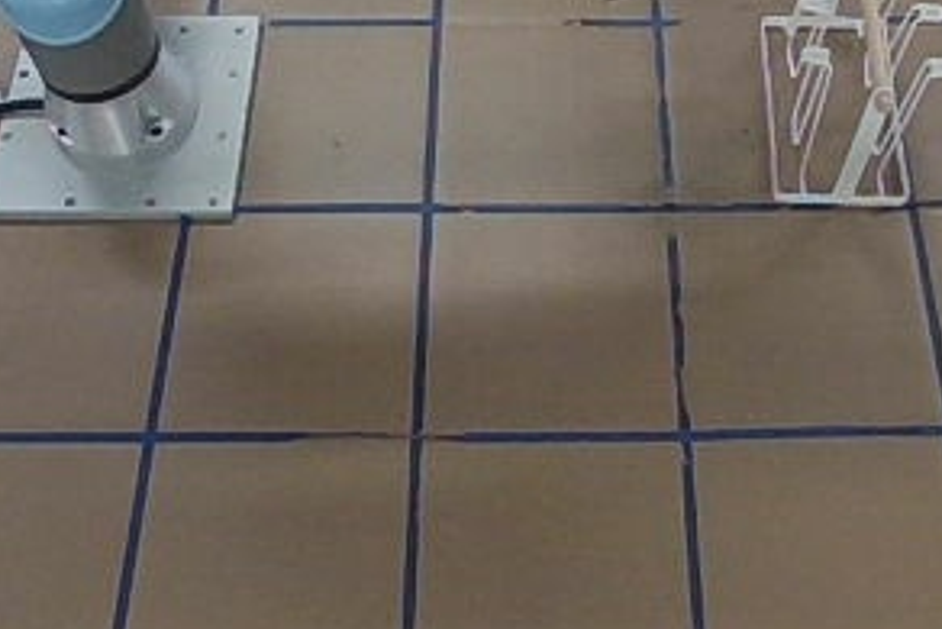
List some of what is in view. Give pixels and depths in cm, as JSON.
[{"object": "white wire cup rack", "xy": [846, 82], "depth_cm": 123.4}]
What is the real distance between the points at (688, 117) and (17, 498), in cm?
73.1
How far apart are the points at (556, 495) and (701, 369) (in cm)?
17.9
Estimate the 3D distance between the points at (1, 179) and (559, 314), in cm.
57.5
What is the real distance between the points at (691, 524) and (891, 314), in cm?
28.4
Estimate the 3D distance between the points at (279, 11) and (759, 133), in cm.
53.9
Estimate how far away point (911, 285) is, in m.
1.134
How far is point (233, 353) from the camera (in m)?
1.109
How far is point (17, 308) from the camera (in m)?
1.126
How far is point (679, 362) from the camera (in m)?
1.094
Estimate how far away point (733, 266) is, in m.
1.148
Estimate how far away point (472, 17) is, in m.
1.305
